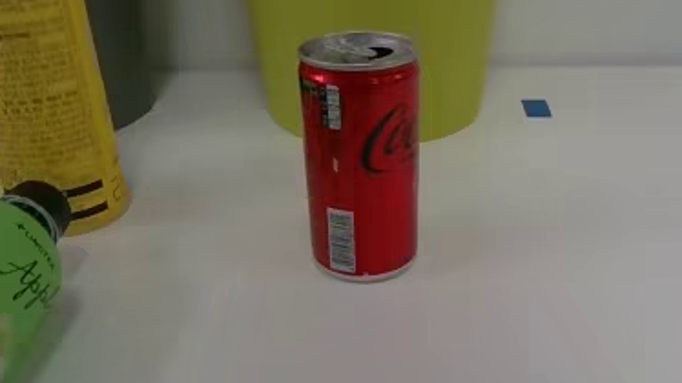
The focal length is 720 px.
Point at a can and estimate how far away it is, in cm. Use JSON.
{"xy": [356, 108], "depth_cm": 29.1}
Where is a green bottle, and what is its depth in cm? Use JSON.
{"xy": [4, 270], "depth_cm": 26.6}
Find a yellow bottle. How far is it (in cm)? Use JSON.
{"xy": [17, 22], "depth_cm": 32.0}
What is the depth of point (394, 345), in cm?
30.5
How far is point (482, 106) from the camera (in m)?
0.541
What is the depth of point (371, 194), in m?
0.313
